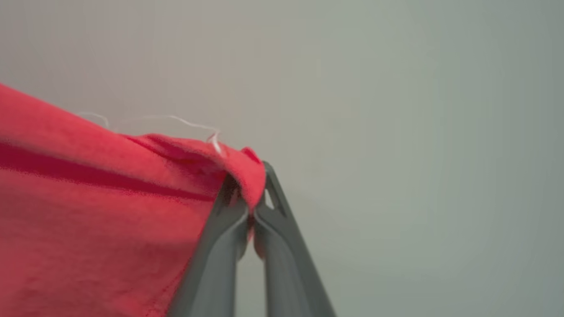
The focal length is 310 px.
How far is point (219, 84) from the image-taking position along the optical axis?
0.19 meters

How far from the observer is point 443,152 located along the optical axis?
208 mm

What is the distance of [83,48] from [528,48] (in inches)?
10.20

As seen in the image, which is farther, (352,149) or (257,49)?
(352,149)

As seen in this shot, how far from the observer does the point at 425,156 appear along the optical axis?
21.8 cm

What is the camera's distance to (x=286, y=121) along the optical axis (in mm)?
198

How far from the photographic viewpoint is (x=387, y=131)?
19.5 centimetres

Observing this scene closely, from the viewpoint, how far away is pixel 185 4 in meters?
0.16

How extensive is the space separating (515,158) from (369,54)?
11.5 centimetres

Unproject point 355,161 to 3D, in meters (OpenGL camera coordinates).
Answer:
(0.056, -0.002, -0.249)

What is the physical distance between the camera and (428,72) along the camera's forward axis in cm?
17.5

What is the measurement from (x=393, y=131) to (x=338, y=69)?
2.07 inches

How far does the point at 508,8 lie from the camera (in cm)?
15.8

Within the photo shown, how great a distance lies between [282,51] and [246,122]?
5.2 cm

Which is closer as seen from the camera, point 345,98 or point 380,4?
point 380,4

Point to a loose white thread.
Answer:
(192, 123)

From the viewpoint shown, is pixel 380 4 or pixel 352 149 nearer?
pixel 380 4

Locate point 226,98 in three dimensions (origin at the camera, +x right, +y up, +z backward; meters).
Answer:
(-0.036, 0.039, -0.192)
